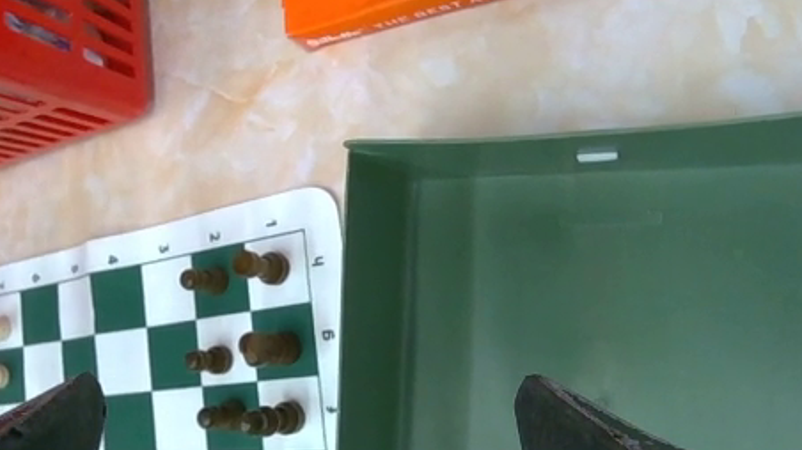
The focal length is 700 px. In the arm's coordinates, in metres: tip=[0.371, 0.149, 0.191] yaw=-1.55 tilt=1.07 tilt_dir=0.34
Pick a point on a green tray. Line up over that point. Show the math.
Green tray: pixel (613, 310)
Spot straight below the gripper: (516, 386)
Error right in the image ≈ 0.040 m
Error up in the image ≈ 0.030 m
Image right, in the arm's axes = (cos(yaw), sin(yaw)) = (cos(-1.55), sin(-1.55)) = (0.021, -1.000)
Image up, in the arm's axes = (-sin(yaw), cos(yaw)) = (1.000, 0.021)
Move = error right · image right + error up · image up = 0.040 · (0.021, -1.000) + 0.030 · (1.000, 0.021) = (0.031, -0.039) m
Target = tip + move = (0.371, 0.149) + (0.031, -0.039) = (0.402, 0.110) m
Length of the move = √(0.031² + (-0.039)²) = 0.050 m
Already lined up (within 0.02 m)? 0.050 ≥ 0.02, so no
